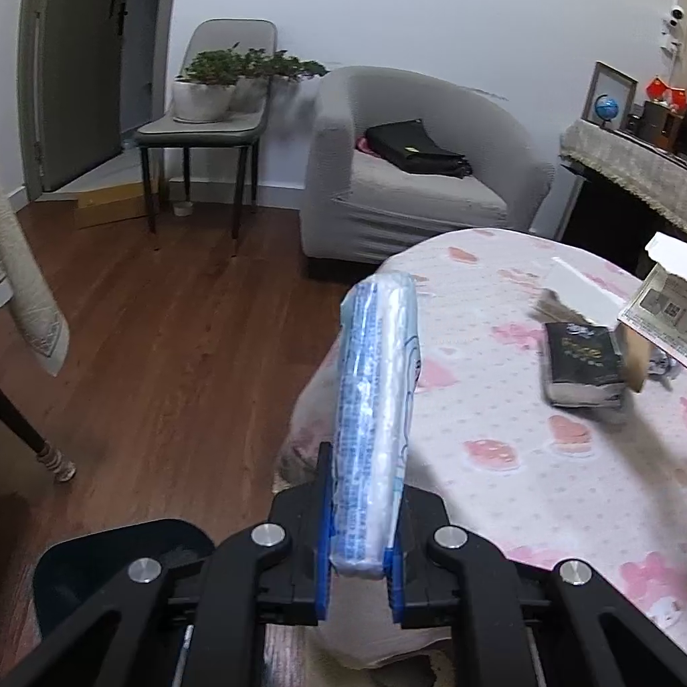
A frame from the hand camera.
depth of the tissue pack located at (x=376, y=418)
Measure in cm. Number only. 8.9
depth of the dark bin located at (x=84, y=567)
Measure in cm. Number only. 34.7
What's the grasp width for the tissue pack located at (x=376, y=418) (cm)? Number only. 1.7
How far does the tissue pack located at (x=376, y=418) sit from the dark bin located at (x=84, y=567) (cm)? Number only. 47.0
